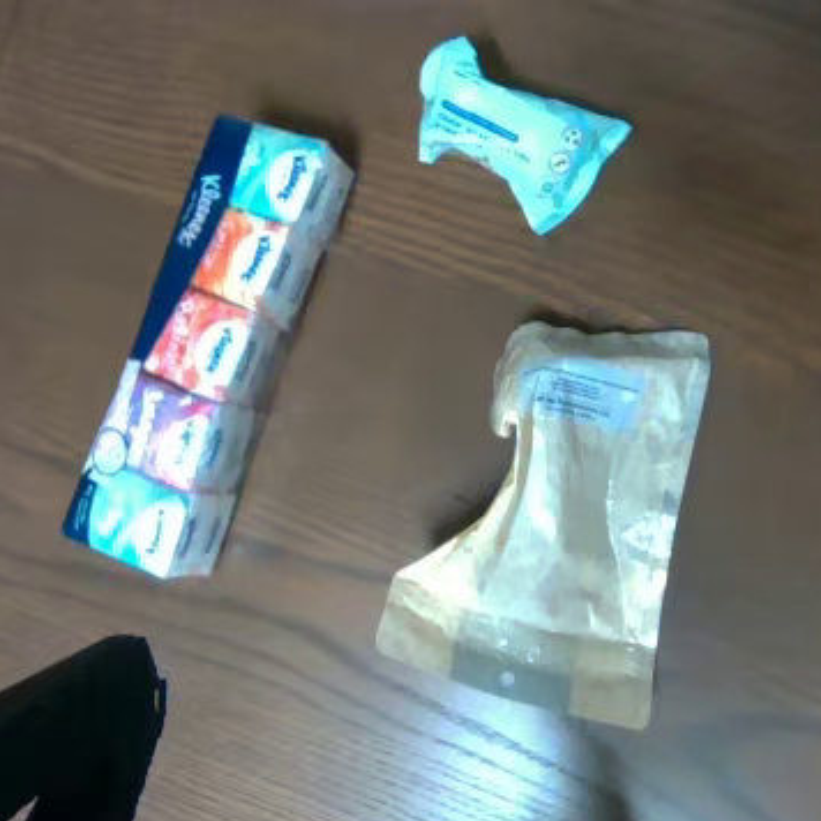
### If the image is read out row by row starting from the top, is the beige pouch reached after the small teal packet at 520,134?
yes

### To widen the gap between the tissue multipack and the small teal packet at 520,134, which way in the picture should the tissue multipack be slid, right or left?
left

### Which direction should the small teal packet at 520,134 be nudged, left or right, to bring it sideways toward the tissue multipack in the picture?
left

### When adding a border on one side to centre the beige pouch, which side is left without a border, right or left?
left

